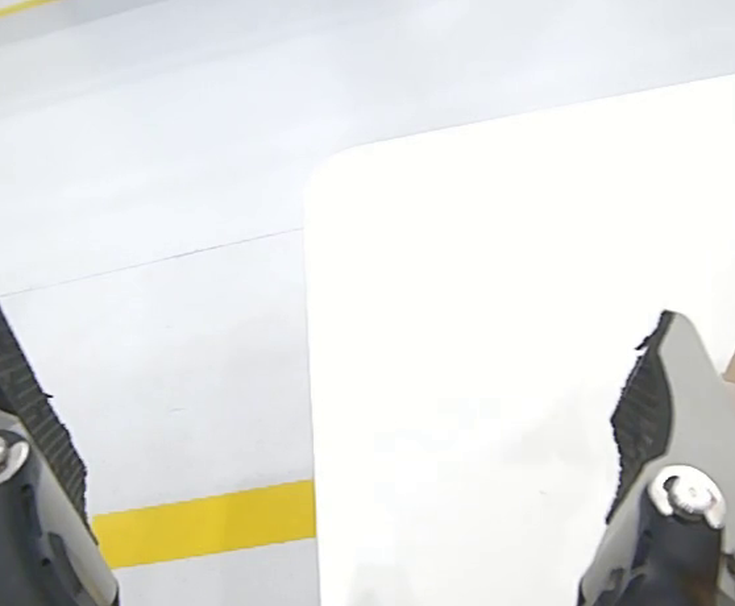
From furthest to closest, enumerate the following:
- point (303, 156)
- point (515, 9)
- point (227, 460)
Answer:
point (515, 9) > point (303, 156) > point (227, 460)

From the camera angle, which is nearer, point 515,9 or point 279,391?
point 279,391

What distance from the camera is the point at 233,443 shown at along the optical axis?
112.2cm

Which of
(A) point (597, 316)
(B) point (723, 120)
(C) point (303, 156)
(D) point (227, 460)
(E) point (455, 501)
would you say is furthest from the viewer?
(C) point (303, 156)

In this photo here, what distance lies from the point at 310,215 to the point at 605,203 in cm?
19.6

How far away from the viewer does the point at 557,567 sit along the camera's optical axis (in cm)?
28.7

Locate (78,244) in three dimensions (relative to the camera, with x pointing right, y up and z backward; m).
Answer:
(-0.720, 0.146, -1.524)

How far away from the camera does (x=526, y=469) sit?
0.317 m

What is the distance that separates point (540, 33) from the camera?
1749 millimetres

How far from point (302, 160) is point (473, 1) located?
31.92 inches

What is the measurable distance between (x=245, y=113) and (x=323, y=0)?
24.65 inches

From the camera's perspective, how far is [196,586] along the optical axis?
97.4cm

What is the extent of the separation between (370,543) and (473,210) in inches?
8.93

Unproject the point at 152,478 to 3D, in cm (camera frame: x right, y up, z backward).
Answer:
(-38.1, -31.1, -110.1)

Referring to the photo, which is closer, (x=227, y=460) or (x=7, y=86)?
(x=227, y=460)

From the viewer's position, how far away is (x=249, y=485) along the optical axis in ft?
3.503

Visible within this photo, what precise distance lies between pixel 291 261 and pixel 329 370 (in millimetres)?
1026

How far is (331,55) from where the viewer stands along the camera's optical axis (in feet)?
6.128

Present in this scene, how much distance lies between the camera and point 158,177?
164.3cm

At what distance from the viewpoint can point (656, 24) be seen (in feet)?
5.526

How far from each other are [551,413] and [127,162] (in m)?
1.630

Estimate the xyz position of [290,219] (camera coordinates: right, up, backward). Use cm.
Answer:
(-17.9, 19.4, -146.0)

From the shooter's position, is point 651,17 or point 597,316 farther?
point 651,17
